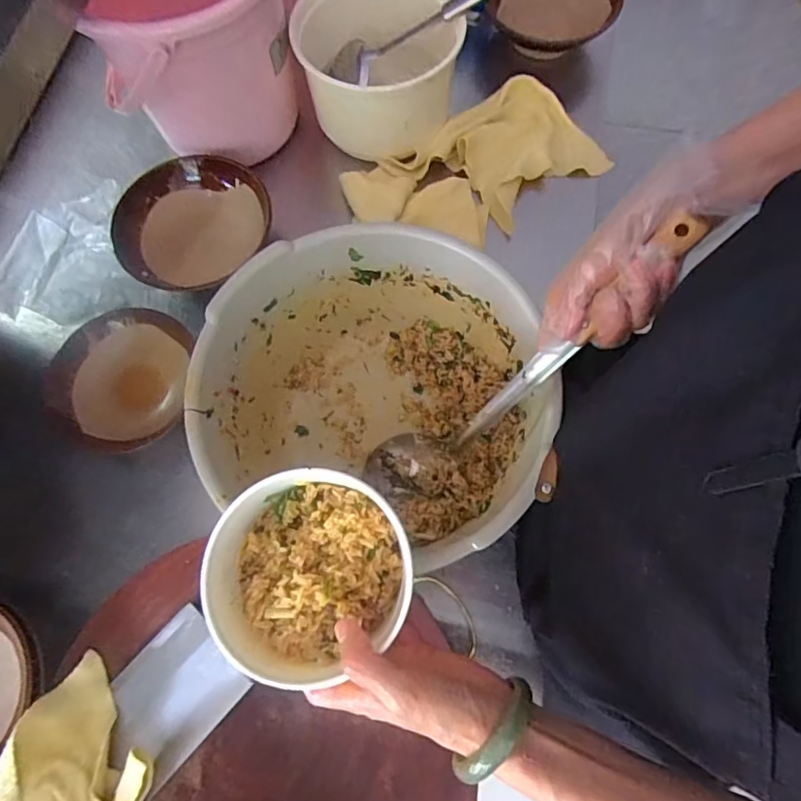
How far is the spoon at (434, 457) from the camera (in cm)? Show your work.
Edges: (376, 491), (710, 229)
Real span across the line of sight ≈ 35.3 cm
Span in pixels = √((710 - 376)² + (491 - 229)²) = 424 px
Focal length ≈ 540 px
Distance from the camera = focal length · real span / span in pixels = 540 · 35.3 / 424 = 45.0 cm
